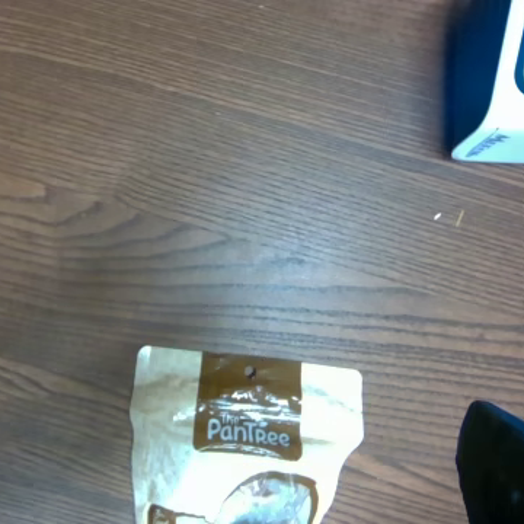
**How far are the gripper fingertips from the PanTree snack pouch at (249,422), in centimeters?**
23.0 centimeters from the fingertips.

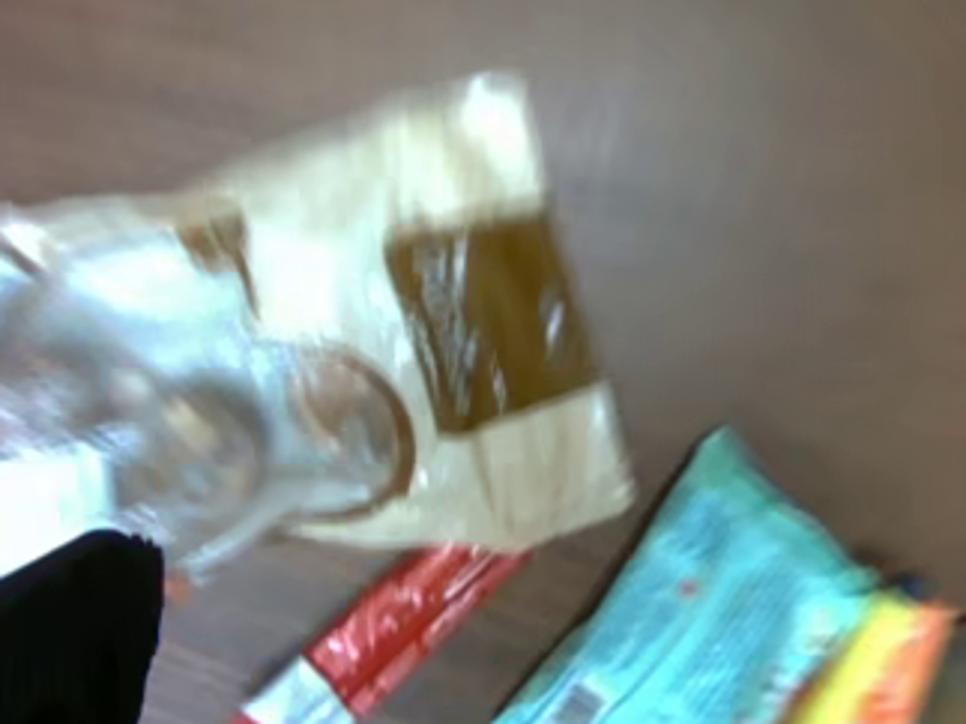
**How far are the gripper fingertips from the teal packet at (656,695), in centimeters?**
26.6 centimeters from the fingertips.

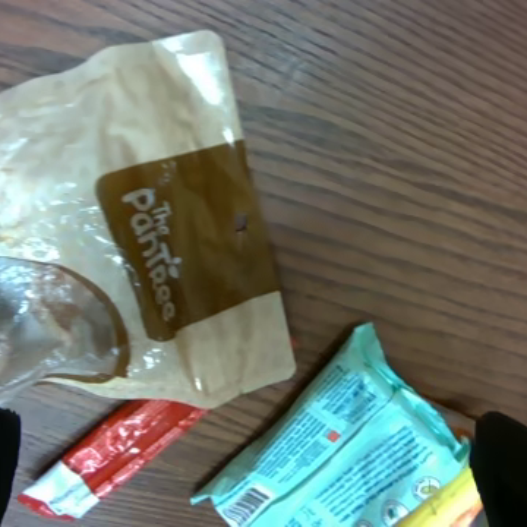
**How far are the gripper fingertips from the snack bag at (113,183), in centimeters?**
11.4 centimeters from the fingertips.

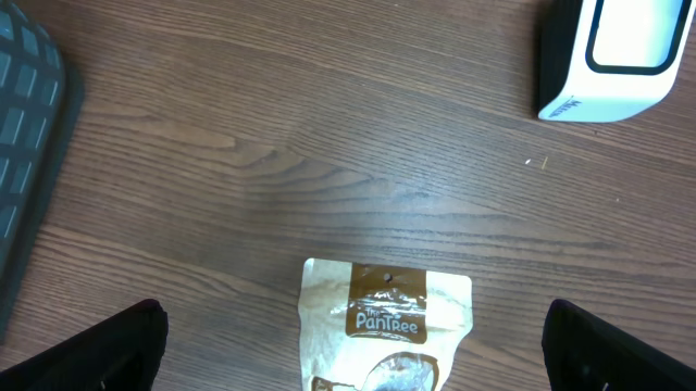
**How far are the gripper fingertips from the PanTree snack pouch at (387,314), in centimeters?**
23.1 centimeters from the fingertips.

